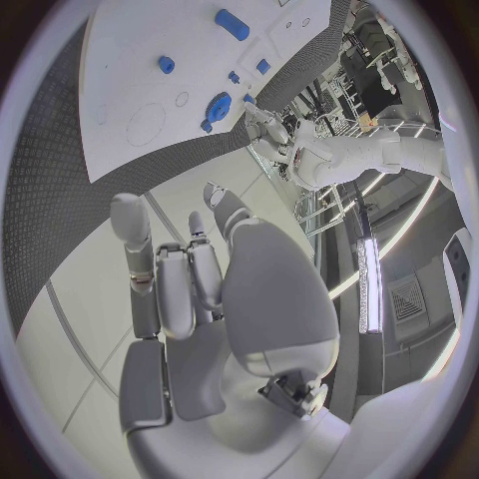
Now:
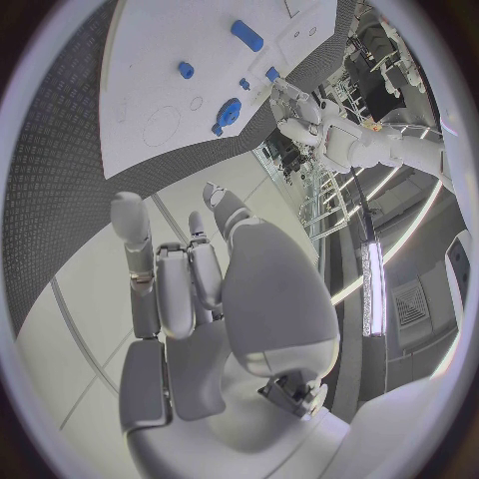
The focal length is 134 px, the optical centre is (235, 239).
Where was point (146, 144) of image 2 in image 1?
[130, 144]
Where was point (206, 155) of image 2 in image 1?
[196, 152]
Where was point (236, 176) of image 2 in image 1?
[230, 173]
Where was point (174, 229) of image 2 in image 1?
[168, 228]
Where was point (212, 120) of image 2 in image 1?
[200, 116]
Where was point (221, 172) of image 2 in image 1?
[215, 169]
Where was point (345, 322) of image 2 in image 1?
[342, 317]
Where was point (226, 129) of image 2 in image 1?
[215, 125]
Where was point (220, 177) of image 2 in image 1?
[214, 174]
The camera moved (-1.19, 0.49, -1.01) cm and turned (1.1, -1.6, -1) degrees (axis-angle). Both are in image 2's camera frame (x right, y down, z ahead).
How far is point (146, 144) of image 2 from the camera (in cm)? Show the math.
Same point in image 1: (130, 144)
Lens distortion: too large to triangulate
Depth ≈ 16.4 cm
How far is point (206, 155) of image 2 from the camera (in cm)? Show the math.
Same point in image 1: (196, 152)
Lens distortion: too large to triangulate
Depth ≈ 37.8 cm
